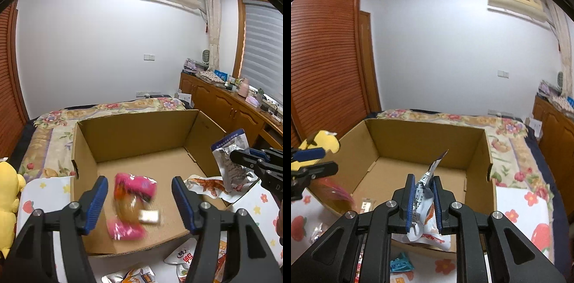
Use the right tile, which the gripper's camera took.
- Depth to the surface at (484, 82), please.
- 165.2 centimeters
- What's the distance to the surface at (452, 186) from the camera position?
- 29.9 centimeters
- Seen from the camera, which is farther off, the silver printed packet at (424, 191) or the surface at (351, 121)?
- the surface at (351, 121)
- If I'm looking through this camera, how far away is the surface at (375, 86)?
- 188.7 centimeters
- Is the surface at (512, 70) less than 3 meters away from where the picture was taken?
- yes
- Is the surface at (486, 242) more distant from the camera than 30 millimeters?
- yes
